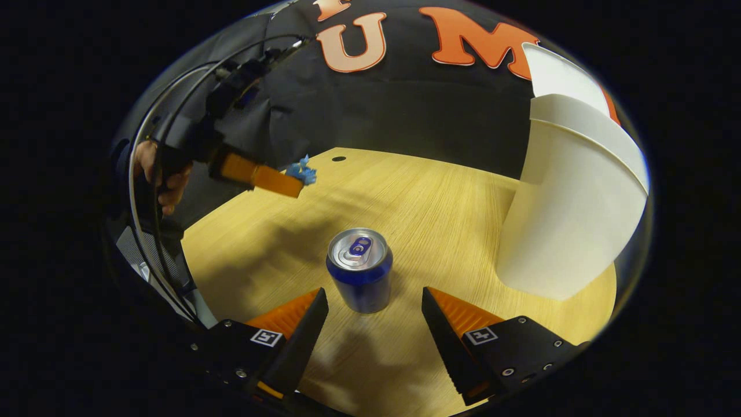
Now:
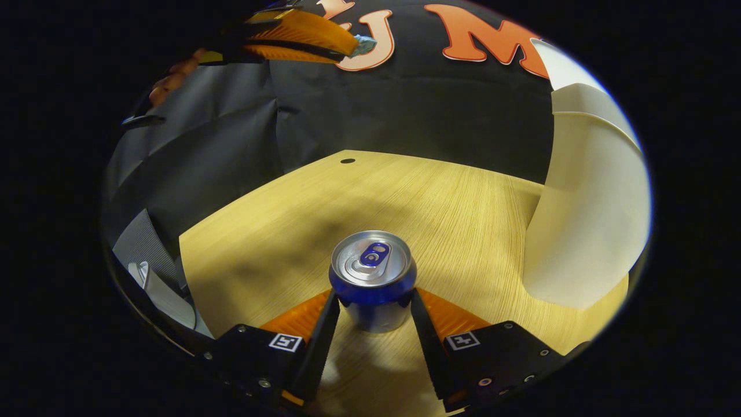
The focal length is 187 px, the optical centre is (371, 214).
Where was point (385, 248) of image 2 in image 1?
[368, 241]
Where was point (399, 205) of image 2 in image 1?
[386, 201]
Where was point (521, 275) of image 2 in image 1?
[495, 266]
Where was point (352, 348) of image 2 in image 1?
[348, 326]
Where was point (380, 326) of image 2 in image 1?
[368, 306]
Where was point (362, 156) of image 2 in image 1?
[352, 154]
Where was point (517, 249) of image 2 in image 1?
[493, 242]
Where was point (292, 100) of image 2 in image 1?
[285, 100]
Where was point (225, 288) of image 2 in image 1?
[228, 282]
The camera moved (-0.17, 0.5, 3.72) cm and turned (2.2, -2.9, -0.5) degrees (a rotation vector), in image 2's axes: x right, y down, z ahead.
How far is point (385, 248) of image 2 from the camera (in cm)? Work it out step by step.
Match in image 1: (368, 241)
Lens distortion: small
Corrected for the turn = (368, 241) rotated by (-2.2, 2.9, 0.5) degrees = (377, 248)
Shift in x = 377 − 385 = -8 px, too small to triangulate
Estimated depth ≈ 12.0 cm
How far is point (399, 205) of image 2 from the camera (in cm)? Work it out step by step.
Match in image 1: (386, 201)
Lens distortion: small
Corrected for the turn = (386, 201) rotated by (-2.2, 2.9, 0.5) degrees = (396, 208)
Shift in x = 396 − 399 = -3 px, too small to triangulate
Estimated depth ≈ 34.3 cm
